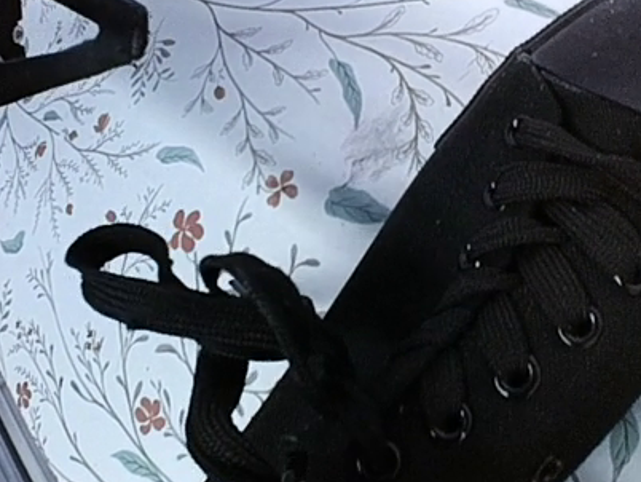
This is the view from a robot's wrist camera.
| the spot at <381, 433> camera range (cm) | 10 |
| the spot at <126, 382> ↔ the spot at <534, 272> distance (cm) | 17 |
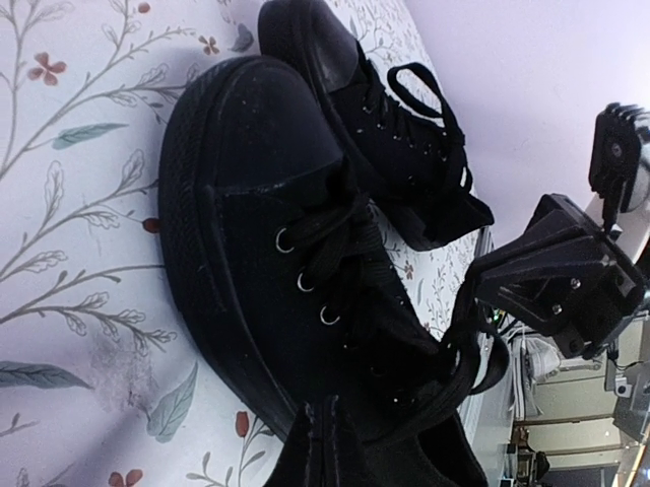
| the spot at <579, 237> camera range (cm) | 16 |
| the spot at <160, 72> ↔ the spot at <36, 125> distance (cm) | 6 |
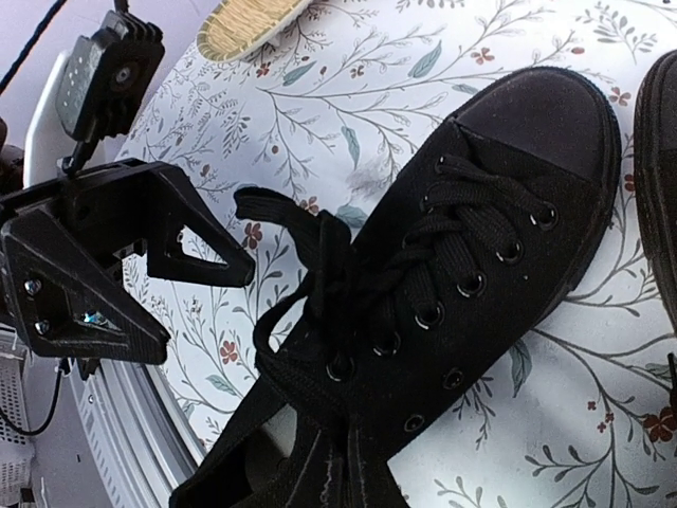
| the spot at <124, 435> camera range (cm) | 26 |
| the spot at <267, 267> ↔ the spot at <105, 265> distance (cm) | 10 |
